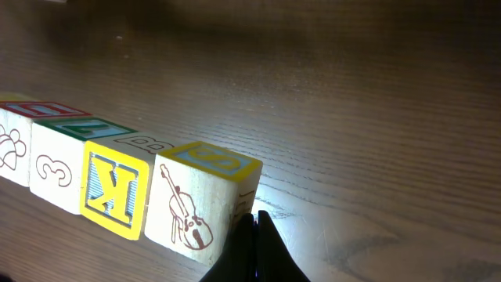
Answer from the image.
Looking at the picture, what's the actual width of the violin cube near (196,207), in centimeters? That'd be about 3.2 cm.
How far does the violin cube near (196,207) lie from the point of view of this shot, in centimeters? Depth: 8.0 cm.
